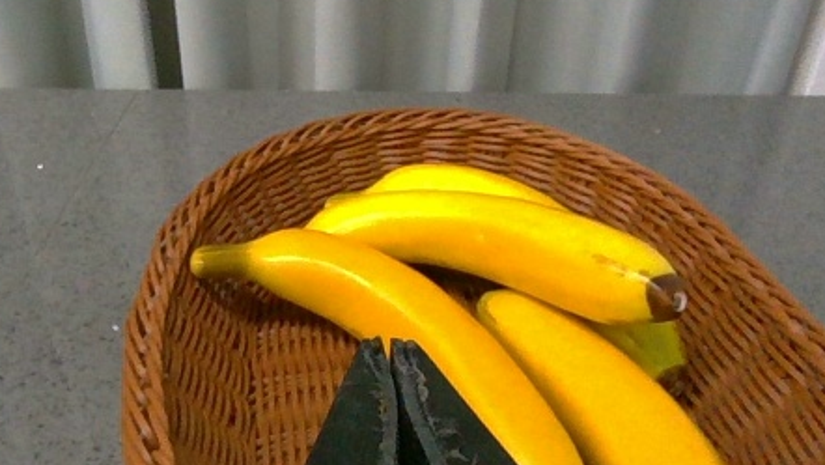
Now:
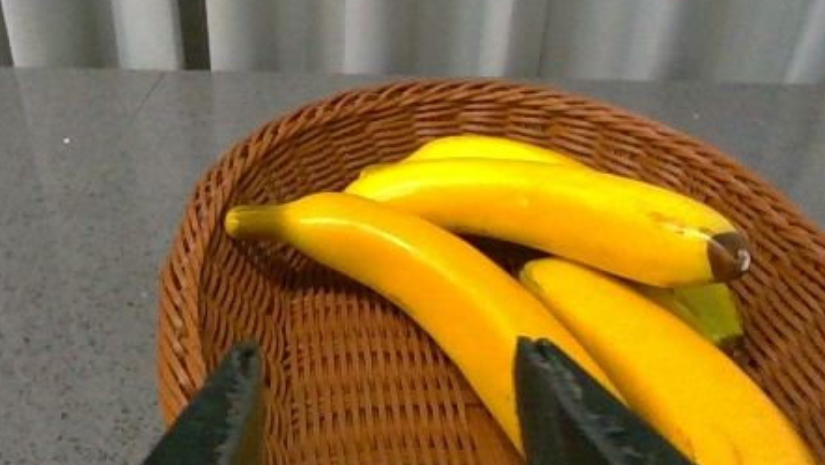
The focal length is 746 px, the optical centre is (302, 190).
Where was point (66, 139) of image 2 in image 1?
[39, 165]
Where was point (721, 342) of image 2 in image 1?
[663, 374]
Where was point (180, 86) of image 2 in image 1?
[152, 107]
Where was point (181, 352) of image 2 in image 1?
[145, 402]
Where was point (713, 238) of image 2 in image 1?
[652, 280]
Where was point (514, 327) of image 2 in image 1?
[466, 363]
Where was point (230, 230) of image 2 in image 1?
[195, 271]
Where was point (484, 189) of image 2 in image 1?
[441, 224]
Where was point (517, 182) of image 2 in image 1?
[473, 218]
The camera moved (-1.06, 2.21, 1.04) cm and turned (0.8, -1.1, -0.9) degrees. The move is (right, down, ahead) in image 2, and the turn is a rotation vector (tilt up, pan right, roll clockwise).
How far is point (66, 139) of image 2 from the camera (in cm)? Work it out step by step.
Match in image 1: (39, 165)
Lens distortion: small
With the camera's turn undone = (39, 165) rotated by (-0.8, 1.1, 0.9) degrees = (55, 172)
Parallax in y = 172 - 139 = 33 px
Pixels from centre = 172 - 190 = -18 px
Depth = (focal length · move down - pixels from centre · move ahead) / parallax = (746 · 2.21 - (-18) · 1.04) / 33 = (1648.66 - (-18.72)) / 33 = 1667.38 / 33 = 50.5 cm
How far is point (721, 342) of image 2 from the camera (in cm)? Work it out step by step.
Match in image 1: (663, 374)
Lens distortion: small
With the camera's turn undone = (663, 374) rotated by (-0.8, 1.1, 0.9) degrees = (679, 393)
Parallax in y = 393 - 342 = 51 px
Pixels from centre = 393 - 190 = 203 px
Depth = (focal length · move down - pixels from centre · move ahead) / parallax = (746 · 2.21 - 203 · 1.04) / 51 = (1648.66 - 211.12) / 51 = 1437.54 / 51 = 28.2 cm
